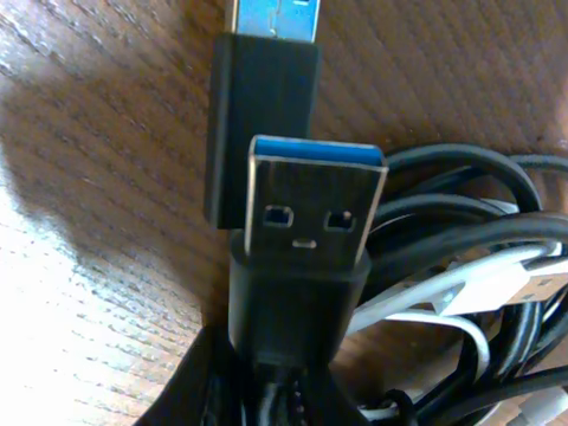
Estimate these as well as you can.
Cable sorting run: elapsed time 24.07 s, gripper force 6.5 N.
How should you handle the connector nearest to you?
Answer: Grip it by its black plastic body rather than its metal end or the cord.
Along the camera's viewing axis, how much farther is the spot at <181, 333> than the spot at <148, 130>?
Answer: By about 27 millimeters.
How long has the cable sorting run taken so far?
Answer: 24.07 s
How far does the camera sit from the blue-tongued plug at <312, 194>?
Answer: Around 53 millimeters.
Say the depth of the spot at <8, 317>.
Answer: About 74 millimeters.
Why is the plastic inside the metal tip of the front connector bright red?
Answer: It isn't red; the plastic inside that tip is blue.
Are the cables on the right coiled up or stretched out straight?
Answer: Coiled up
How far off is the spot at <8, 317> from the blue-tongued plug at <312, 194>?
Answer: Roughly 68 millimeters in a straight line.
